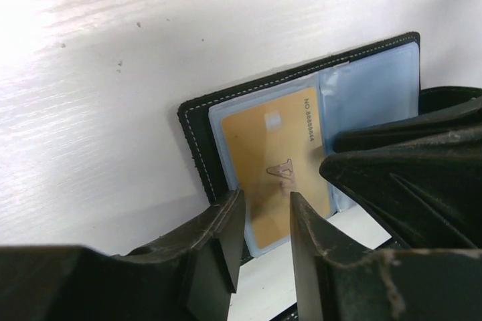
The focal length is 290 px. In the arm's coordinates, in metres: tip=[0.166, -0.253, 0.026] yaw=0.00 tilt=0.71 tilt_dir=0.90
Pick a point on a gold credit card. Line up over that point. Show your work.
Gold credit card: pixel (272, 132)
Where the gripper would land: (256, 186)
Offset right in the picture: about 0.010 m
Offset up in the picture: about 0.030 m
Picture right, in the arm's axes = (cos(yaw), sin(yaw)) = (cos(0.00), sin(0.00)) = (1.000, 0.000)
Picture up, in the arm's axes = (-sin(yaw), cos(yaw)) = (0.000, 1.000)
Move = offset right * picture right + offset up * picture up = 0.010 * (1.000, 0.000) + 0.030 * (0.000, 1.000) = (0.010, 0.030) m
New position = tip + move = (0.166, -0.253) + (0.010, 0.030) = (0.176, -0.223) m
Length of the move = sqrt(0.010^2 + 0.030^2) = 0.032 m
Lined up before moving (within 0.02 m)? 0.032 >= 0.02, so no
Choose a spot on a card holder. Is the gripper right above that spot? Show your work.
Card holder: pixel (362, 80)
Where the gripper would land: (256, 186)
Offset right in the picture: about 0.069 m
Offset up in the picture: about 0.054 m
Picture right, in the arm's axes = (cos(yaw), sin(yaw)) = (cos(0.00), sin(0.00)) = (1.000, 0.000)
Picture up, in the arm's axes = (-sin(yaw), cos(yaw)) = (0.000, 1.000)
Move = offset right * picture right + offset up * picture up = 0.069 * (1.000, 0.000) + 0.054 * (0.000, 1.000) = (0.069, 0.054) m
New position = tip + move = (0.166, -0.253) + (0.069, 0.054) = (0.235, -0.199) m
Length of the move = sqrt(0.069^2 + 0.054^2) = 0.088 m
Lined up (within 0.02 m)? 0.088 >= 0.02, so no
